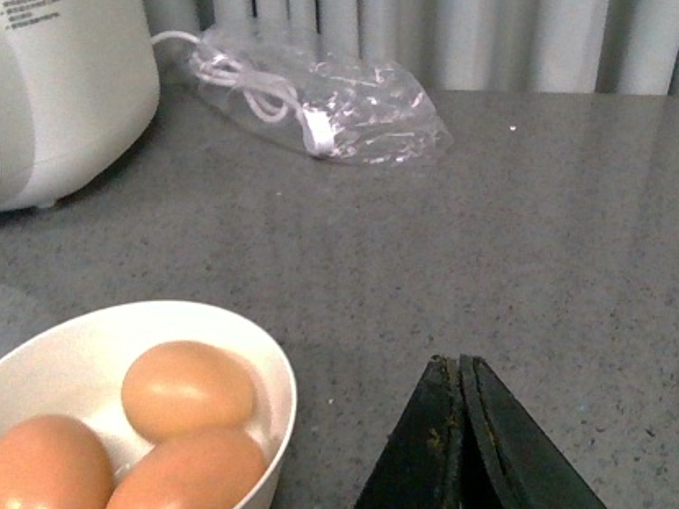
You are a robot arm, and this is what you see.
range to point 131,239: 41.1 cm.
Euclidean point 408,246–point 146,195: 18.7 cm.
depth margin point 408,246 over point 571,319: 6.1 cm.
